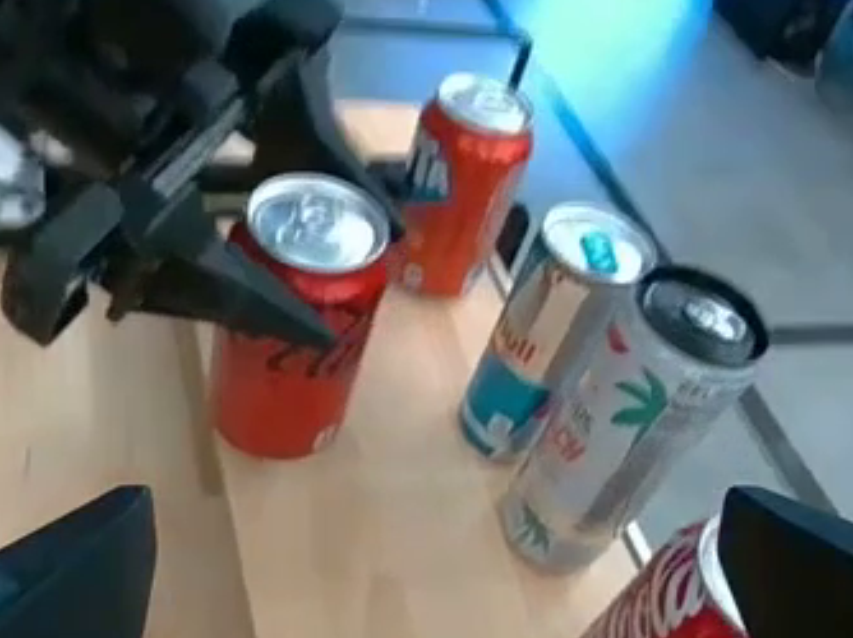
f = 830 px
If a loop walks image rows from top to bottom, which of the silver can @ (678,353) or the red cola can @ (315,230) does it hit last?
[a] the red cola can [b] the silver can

[b] the silver can

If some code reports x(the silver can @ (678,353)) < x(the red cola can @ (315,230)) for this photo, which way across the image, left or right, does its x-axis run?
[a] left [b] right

[a] left

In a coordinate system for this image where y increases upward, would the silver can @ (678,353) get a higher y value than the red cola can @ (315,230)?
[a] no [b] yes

[a] no

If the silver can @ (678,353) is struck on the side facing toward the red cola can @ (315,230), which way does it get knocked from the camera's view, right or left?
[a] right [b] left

[a] right

